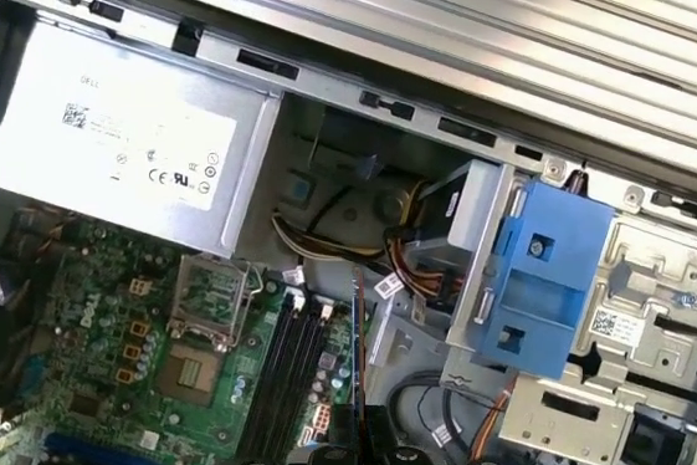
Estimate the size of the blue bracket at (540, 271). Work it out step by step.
Actual size ≈ 8.1 cm
Endpoints: (509, 364), (568, 193)
Size in pixels = √((568 − 509)² + (364 − 193)²) = 181 px
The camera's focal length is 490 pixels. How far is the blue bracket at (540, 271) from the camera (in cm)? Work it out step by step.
Distance = focal length × actual size ÷ size in pixels = 490 × 8.1 ÷ 181 = 21.9 cm
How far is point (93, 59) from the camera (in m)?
0.218
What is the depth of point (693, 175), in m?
0.218
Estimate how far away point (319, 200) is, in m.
0.376
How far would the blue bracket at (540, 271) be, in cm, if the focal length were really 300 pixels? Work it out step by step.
Distance = focal length × actual size ÷ size in pixels = 300 × 8.1 ÷ 181 = 13.4 cm
